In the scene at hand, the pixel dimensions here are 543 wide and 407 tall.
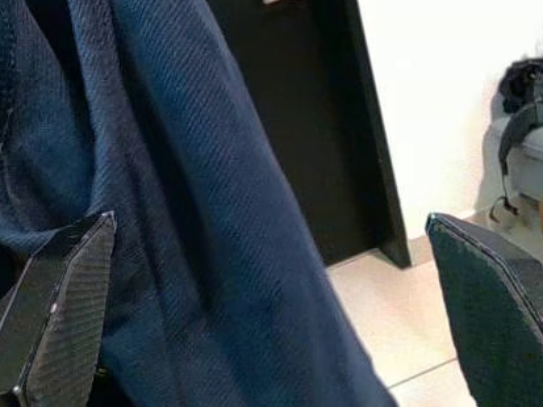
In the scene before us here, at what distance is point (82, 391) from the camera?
8.6cm

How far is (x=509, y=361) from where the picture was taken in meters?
0.087

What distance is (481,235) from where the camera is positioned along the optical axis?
10.2 cm

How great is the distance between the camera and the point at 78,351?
3.33 inches

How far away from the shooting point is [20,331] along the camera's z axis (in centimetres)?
7.4

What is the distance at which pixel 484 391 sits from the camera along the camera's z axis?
3.77 inches

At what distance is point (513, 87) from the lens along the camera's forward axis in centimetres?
120.6

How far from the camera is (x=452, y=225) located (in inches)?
4.37

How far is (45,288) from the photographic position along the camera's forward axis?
0.081m

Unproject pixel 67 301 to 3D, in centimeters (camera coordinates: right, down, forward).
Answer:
(-3.2, 1.5, 8.2)
